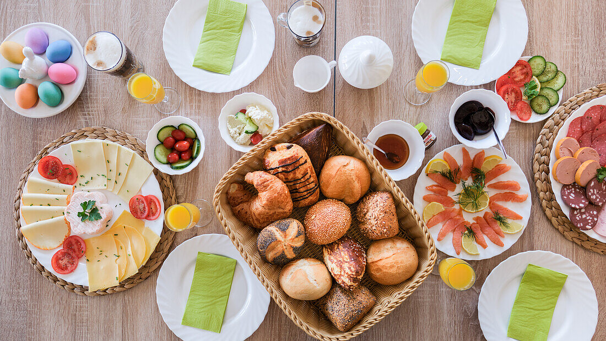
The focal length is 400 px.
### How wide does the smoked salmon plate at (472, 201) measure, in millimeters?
254

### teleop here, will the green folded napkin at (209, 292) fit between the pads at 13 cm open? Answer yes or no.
yes

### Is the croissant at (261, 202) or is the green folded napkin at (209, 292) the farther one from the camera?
green folded napkin

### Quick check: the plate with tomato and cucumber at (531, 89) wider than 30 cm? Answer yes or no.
no

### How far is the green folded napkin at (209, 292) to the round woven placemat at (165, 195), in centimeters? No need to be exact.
24

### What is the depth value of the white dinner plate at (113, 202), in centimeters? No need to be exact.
89

